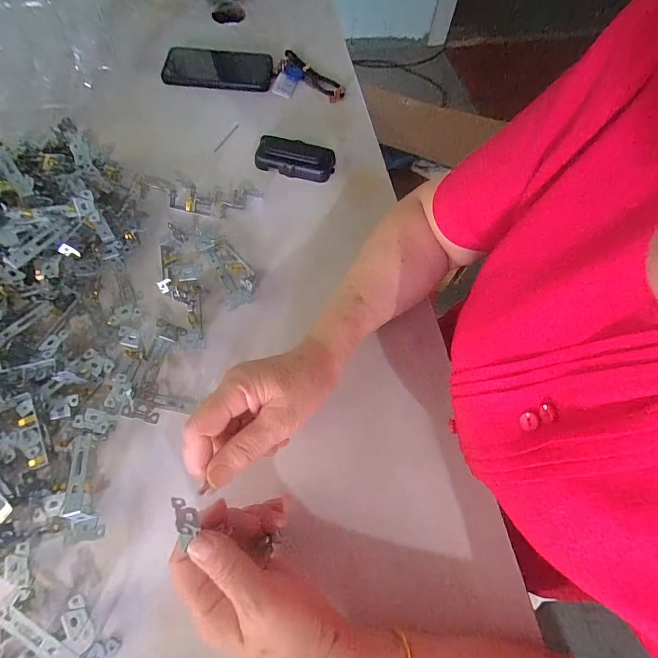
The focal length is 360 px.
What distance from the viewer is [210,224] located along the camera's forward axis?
46.0cm

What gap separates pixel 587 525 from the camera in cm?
20.6

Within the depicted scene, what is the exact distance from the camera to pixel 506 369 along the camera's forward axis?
24.8 cm

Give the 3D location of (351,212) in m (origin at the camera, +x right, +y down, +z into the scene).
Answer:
(0.031, -0.158, 0.488)

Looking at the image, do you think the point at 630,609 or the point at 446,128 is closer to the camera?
the point at 630,609

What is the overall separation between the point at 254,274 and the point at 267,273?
1.9 centimetres

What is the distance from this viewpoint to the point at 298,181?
50.1 cm

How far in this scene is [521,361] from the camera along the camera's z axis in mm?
242

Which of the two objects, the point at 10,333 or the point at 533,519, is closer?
the point at 533,519

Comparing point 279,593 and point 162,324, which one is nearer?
point 279,593

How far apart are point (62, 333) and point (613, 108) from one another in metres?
0.48

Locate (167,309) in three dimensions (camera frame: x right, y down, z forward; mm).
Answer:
(-184, -22, 411)

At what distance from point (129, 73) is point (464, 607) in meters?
0.77

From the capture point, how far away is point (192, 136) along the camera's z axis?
1.931 ft

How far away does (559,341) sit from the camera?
8.86 inches

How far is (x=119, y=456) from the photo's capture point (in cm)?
35.2

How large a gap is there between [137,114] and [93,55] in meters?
0.08

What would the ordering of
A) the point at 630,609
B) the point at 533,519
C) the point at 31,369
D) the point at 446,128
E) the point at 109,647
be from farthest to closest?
the point at 446,128 > the point at 31,369 > the point at 109,647 > the point at 533,519 > the point at 630,609

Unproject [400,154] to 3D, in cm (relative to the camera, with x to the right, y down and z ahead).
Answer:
(19.8, -48.2, 99.0)

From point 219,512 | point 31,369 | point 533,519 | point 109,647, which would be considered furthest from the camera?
point 31,369

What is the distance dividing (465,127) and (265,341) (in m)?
1.43

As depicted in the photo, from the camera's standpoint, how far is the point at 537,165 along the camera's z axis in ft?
0.80

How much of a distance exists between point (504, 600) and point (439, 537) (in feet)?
0.23
